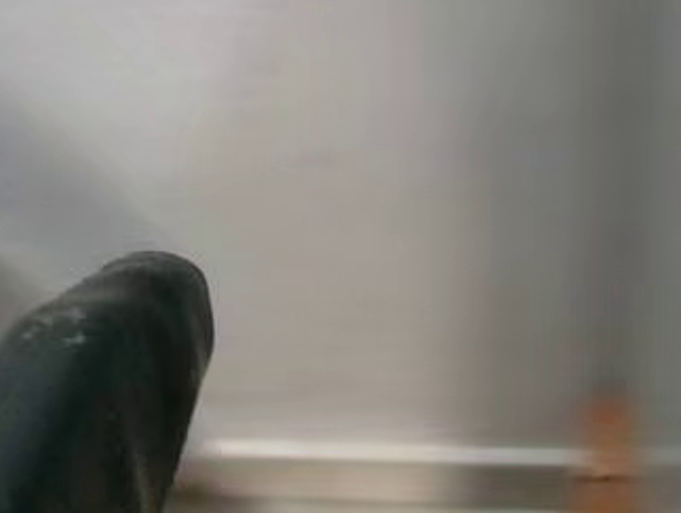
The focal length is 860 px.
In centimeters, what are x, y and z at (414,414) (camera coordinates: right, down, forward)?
(7.6, 16.3, 87.9)

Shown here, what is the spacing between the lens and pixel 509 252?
0.770 meters

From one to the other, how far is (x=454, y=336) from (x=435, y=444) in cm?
14.4

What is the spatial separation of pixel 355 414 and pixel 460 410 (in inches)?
4.33

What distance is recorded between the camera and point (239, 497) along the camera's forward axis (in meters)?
0.991

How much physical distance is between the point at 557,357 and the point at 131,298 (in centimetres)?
76.8

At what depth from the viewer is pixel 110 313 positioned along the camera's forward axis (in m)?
0.077

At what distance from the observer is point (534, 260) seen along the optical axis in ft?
2.525

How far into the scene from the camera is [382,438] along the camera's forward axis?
0.904m

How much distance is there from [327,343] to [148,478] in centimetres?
76.3

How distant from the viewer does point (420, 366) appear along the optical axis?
0.840m

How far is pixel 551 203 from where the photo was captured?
0.746 m

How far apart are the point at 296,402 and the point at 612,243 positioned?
0.361 metres

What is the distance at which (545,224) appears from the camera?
0.754 meters

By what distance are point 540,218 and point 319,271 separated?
0.684 feet

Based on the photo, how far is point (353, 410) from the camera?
2.918ft

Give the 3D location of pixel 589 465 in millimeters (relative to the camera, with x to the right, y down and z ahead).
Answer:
(247, 209, 838)

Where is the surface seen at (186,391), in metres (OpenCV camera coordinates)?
(-0.016, 0.015, 0.094)
